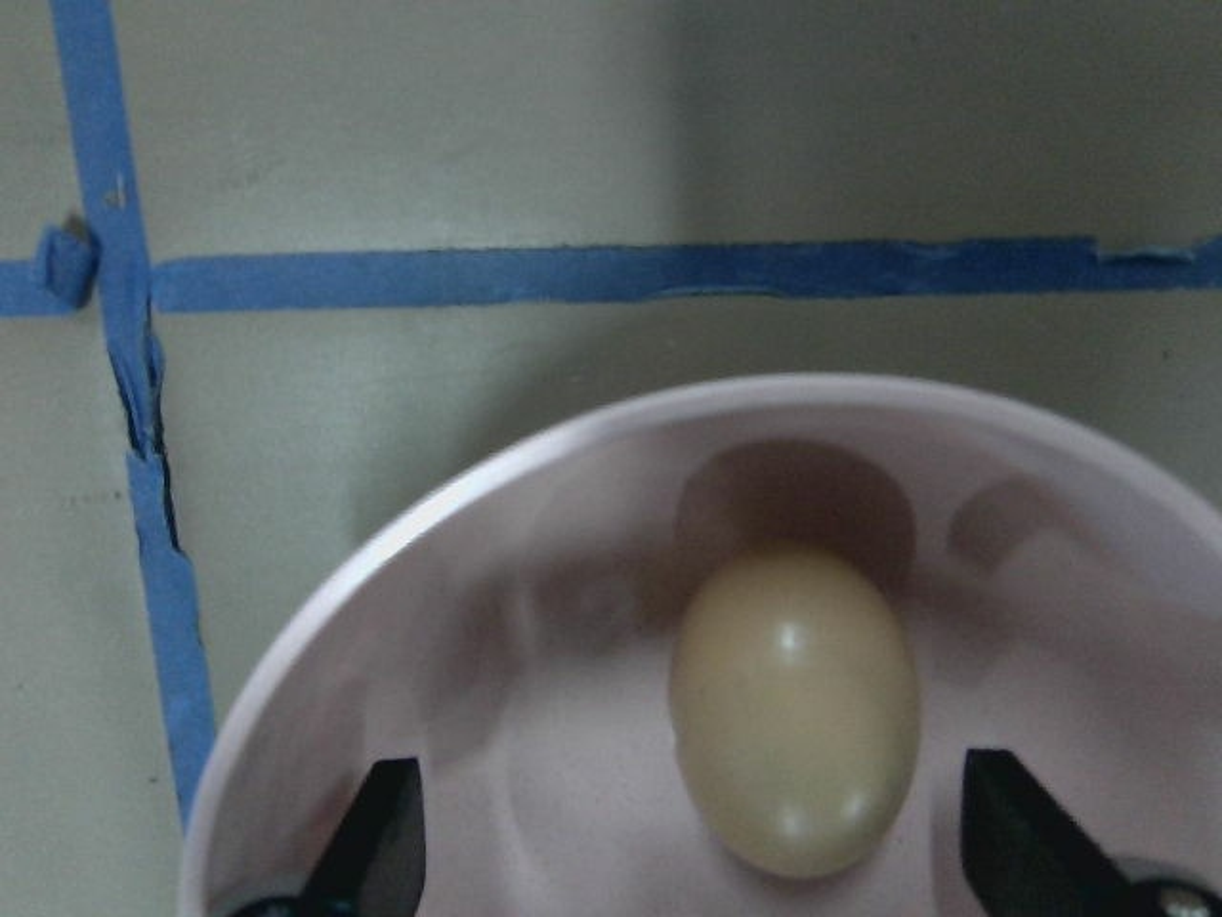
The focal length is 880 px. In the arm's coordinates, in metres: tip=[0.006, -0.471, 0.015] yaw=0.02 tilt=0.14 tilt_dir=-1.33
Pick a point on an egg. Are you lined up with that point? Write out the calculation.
Egg: pixel (795, 698)
Going straight down, the gripper lands at: (684, 778)
Error right in the picture ≈ 0.015 m
Error up in the picture ≈ 0.025 m
Picture right, in the arm's axes = (cos(yaw), sin(yaw)) = (cos(0.02), sin(0.02)) = (1.000, 0.020)
Picture up, in the arm's axes = (-sin(yaw), cos(yaw)) = (-0.020, 1.000)
Move = error right · picture right + error up · picture up = 0.015 · (1.000, 0.020) + 0.025 · (-0.020, 1.000) = (0.014, 0.025) m
New position = tip + move = (0.006, -0.471) + (0.014, 0.025) = (0.020, -0.446) m
Distance to move = √(0.014² + 0.025²) = 0.029 m
Lined up (within 0.02 m)? 0.029 ≥ 0.02, so no
